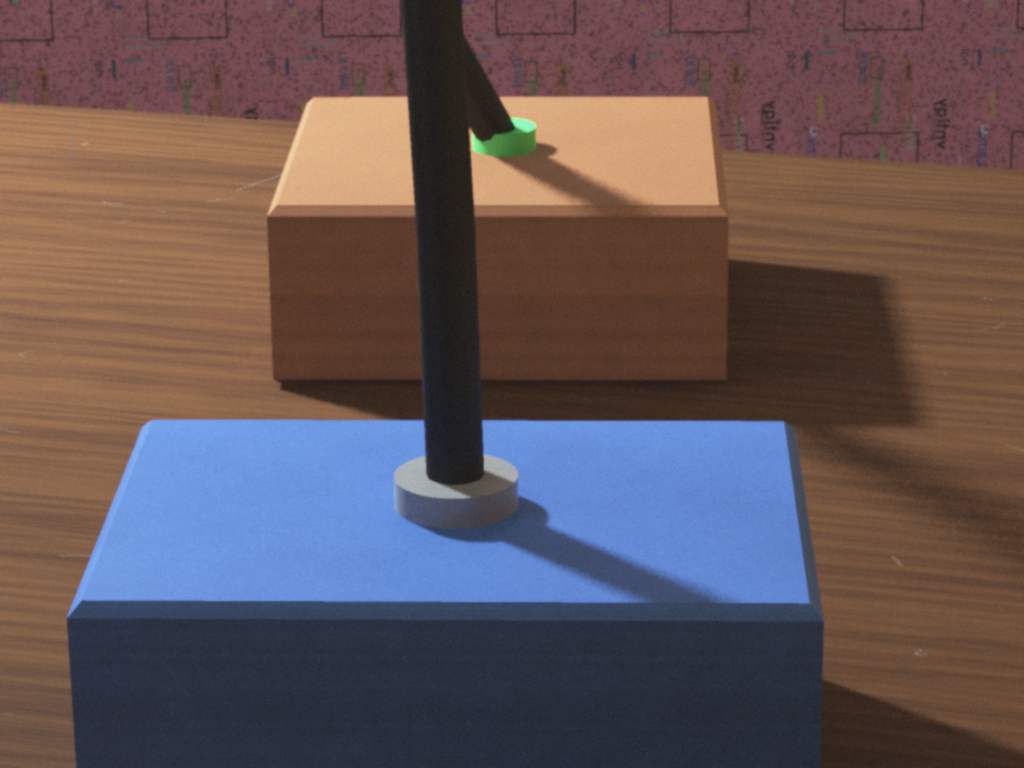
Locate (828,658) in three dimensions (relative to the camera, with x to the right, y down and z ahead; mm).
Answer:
(55, 48, 547)

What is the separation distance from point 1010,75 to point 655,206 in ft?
9.718

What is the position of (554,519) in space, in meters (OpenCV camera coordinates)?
(0.007, 0.021, 0.487)

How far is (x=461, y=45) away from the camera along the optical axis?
1.550 feet

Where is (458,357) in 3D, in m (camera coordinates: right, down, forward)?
(-0.008, -0.004, 0.482)

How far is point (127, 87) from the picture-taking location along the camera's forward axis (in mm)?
3550

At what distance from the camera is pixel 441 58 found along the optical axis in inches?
18.50

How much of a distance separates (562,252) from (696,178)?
0.122ft

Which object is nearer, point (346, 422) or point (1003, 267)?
point (346, 422)

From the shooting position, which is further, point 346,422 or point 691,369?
point 691,369

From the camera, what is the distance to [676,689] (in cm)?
45.9

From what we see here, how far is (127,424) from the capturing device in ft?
2.157

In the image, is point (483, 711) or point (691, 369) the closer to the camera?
point (483, 711)

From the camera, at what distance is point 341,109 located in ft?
2.419

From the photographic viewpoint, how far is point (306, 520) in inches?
19.19

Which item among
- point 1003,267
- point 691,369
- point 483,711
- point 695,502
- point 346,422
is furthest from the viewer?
point 1003,267

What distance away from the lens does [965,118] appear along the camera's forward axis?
11.732 ft

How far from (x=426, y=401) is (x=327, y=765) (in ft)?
0.194

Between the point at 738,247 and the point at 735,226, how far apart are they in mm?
17

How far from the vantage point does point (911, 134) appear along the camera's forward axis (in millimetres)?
3582

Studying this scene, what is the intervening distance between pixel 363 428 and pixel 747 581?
3.46 inches

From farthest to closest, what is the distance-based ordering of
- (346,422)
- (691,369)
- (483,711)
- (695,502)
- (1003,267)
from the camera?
(1003,267)
(691,369)
(346,422)
(695,502)
(483,711)
